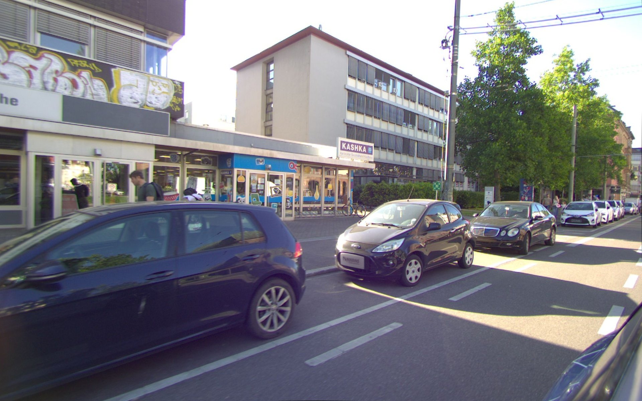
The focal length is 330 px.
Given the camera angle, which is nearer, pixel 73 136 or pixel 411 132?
pixel 73 136

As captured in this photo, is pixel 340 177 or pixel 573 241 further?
pixel 340 177

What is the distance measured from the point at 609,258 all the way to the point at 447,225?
5107 millimetres

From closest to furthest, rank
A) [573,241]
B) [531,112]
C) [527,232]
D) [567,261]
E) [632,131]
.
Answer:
[567,261] → [527,232] → [573,241] → [531,112] → [632,131]

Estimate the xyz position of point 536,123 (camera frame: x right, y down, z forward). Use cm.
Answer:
(1465, -471, 2212)

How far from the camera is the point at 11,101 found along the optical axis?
8.84 m

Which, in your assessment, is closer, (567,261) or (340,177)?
(567,261)

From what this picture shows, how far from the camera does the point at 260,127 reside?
1406 inches

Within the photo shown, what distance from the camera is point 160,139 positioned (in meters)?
11.2

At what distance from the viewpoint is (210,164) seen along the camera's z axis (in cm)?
1412

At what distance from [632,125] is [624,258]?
94.8 metres

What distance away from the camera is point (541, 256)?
28.4 ft

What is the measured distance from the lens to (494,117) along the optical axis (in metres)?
22.7

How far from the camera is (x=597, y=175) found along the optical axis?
4436cm

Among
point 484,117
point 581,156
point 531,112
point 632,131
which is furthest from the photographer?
point 632,131

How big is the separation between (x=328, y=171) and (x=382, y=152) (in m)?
20.3

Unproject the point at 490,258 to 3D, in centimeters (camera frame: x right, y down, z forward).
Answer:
(437, 149, 833)

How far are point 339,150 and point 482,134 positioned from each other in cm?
1595

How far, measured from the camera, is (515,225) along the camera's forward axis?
9.20m

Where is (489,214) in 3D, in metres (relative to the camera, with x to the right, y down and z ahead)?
(5.50, 0.54, 10.60)

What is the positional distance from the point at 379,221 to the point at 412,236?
81cm

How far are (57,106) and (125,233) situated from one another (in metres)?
8.20

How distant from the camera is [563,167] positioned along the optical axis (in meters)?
31.3
